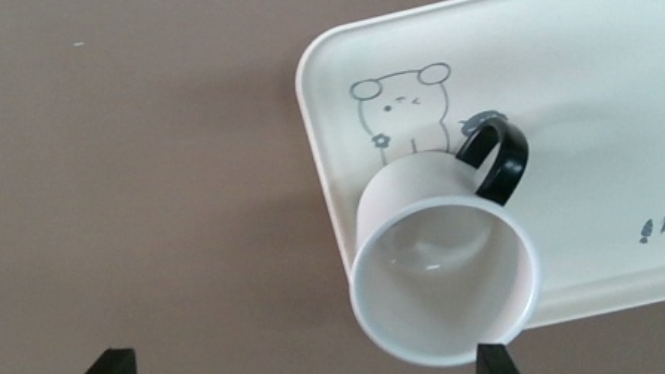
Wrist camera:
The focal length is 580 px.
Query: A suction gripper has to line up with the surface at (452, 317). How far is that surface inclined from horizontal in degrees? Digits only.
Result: 88
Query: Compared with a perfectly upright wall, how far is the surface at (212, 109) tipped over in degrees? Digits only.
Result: 90
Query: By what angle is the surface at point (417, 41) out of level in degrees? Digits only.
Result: 0
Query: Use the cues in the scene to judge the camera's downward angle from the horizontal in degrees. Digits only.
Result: 69
